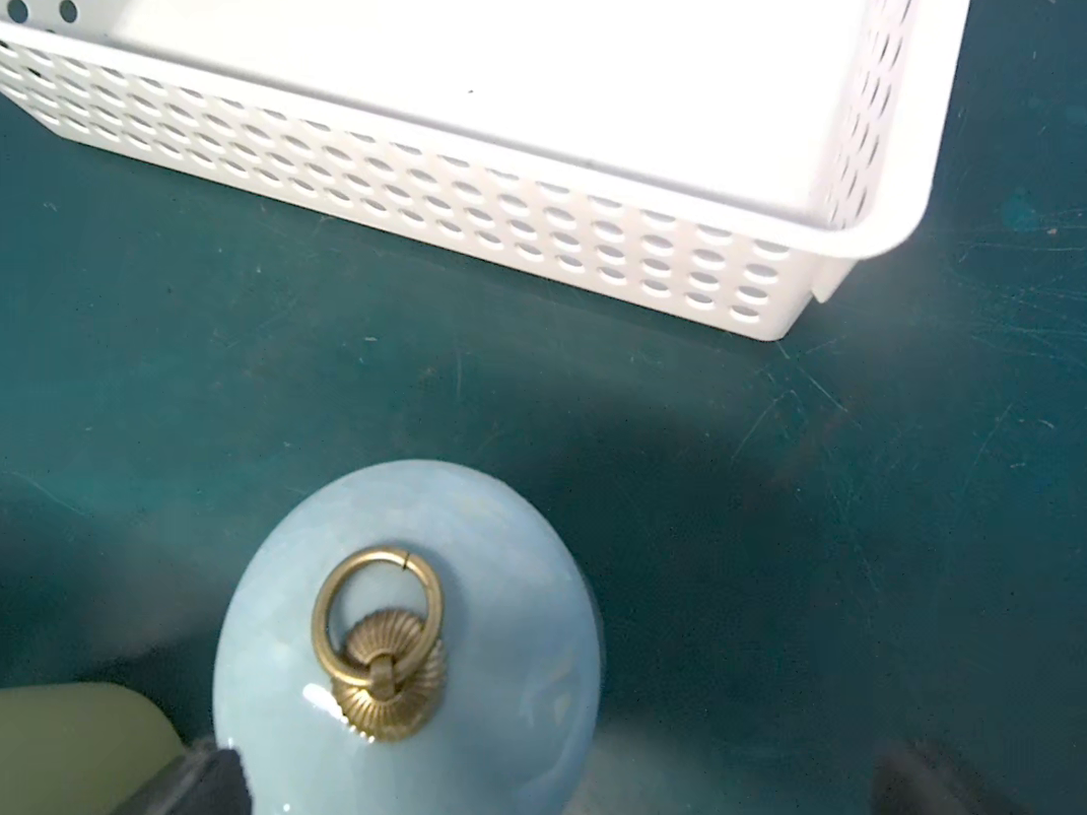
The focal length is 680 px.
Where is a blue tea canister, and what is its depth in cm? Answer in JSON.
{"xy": [409, 655], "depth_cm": 13.0}
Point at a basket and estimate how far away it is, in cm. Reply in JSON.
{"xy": [619, 88], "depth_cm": 27.9}
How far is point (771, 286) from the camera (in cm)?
19.9
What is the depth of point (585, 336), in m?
0.251
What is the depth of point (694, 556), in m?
0.226
